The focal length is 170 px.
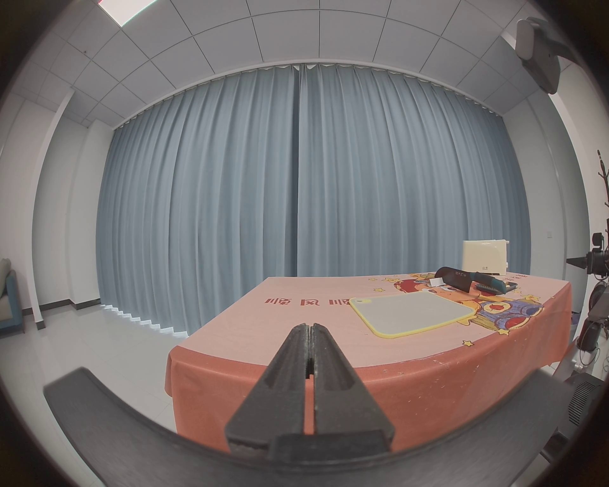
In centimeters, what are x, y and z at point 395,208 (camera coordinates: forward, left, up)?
(117.2, -71.1, 26.3)

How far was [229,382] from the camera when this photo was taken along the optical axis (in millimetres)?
146

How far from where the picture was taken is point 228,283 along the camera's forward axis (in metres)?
1.283

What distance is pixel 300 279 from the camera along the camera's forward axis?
0.690 metres

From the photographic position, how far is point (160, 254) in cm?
129.2

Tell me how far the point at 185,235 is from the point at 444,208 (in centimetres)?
230.0

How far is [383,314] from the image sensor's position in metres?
0.307

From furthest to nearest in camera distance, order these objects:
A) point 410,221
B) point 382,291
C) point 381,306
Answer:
point 410,221 > point 382,291 > point 381,306

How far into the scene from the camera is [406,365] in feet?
0.504

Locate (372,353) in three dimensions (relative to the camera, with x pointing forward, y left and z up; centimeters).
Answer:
(19.1, -9.5, -15.4)

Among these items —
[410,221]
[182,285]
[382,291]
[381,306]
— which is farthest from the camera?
[182,285]

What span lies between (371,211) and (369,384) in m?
1.207

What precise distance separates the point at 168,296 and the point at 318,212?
1628 mm

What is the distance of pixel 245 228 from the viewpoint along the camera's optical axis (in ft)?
4.122

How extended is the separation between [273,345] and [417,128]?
1.888 m

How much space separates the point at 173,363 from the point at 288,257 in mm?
1056

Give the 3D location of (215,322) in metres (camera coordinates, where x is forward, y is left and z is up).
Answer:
(0.278, 0.174, -0.158)

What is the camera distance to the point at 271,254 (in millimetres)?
1227

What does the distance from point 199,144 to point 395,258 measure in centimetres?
204.0

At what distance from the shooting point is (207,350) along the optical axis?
0.617ft

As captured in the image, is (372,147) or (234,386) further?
(372,147)

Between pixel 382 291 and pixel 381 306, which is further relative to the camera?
pixel 382 291

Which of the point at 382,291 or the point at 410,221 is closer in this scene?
the point at 382,291
